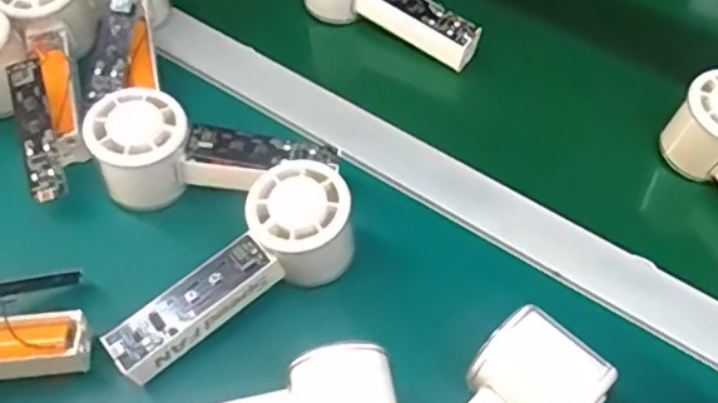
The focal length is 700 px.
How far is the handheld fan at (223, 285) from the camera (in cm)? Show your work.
Edge pixels: (341, 175), (135, 383)
Real size ≈ 16.5 cm
Size in pixels = √((341 - 135)² + (383 - 175)²) = 293 px
Depth = focal length × real size / size in pixels = 700 × 16.5 / 293 = 39.4 cm
